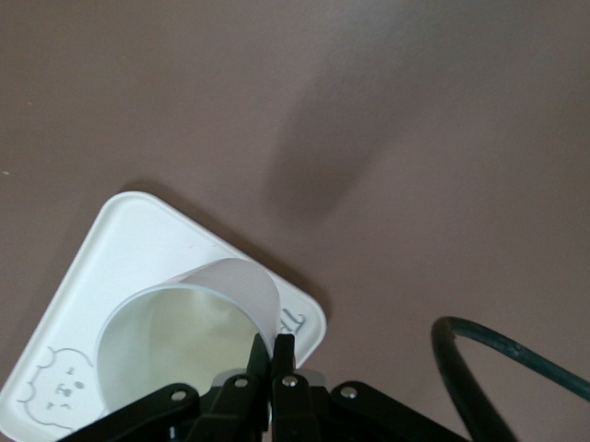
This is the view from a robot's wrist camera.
Point to the cup wall.
(184, 341)
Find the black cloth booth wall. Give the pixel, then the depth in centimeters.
Not found.
Give a pixel on the tray, and its distance along the optical axis in centimeters.
(139, 236), 30.9 cm
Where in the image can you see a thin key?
Not in the image.
